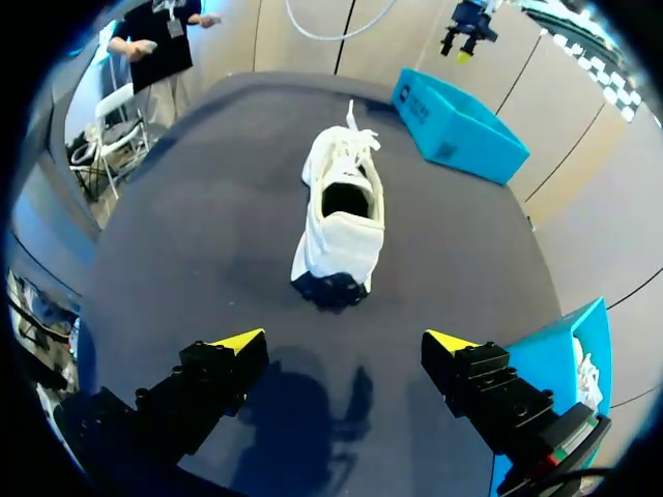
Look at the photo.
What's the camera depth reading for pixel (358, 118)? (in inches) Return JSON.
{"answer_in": 18.6}
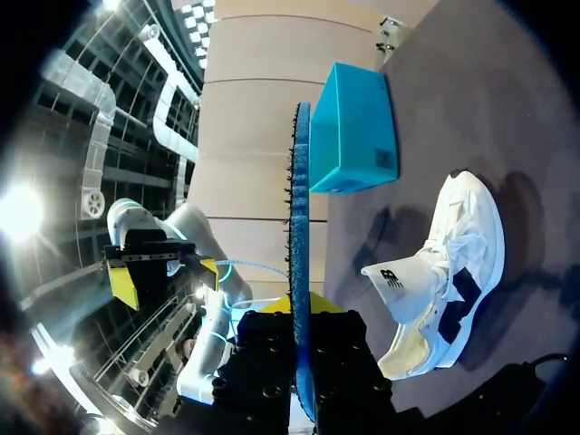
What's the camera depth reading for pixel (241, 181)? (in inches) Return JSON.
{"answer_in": 66.6}
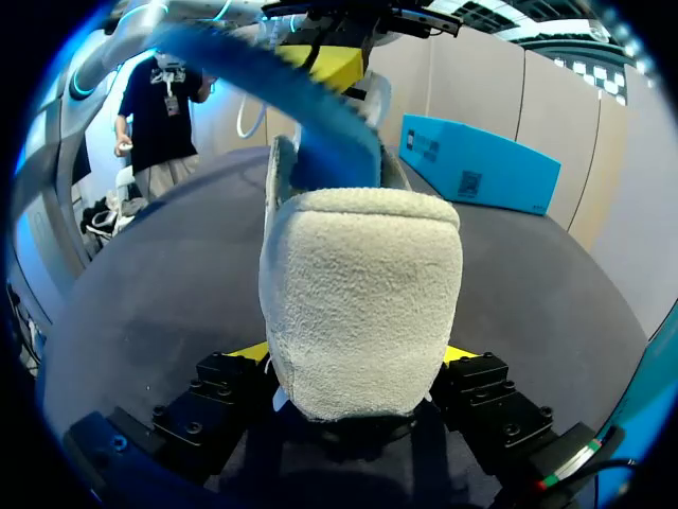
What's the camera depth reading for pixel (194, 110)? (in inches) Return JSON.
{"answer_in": 49.5}
